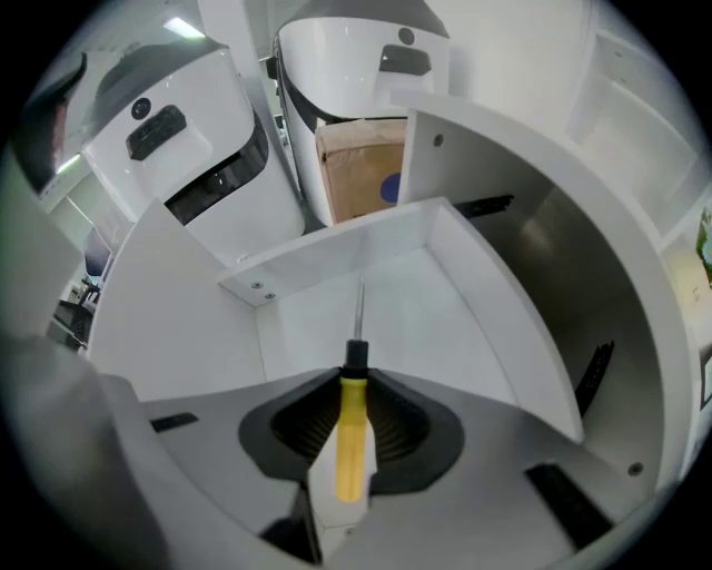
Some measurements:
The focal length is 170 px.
Would you say the screwdriver near column 349, row 440 or the open white drawer near column 445, row 324 is farther from the camera?
the open white drawer
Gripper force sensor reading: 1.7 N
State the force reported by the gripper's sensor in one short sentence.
The gripper's force sensor reads 1.7 N.
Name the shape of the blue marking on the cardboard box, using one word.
Circle
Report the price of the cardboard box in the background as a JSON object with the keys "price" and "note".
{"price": null, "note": "The price can't be told from the photo."}
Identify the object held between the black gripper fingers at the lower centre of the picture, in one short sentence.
It is a screwdriver with a yellow and black handle.
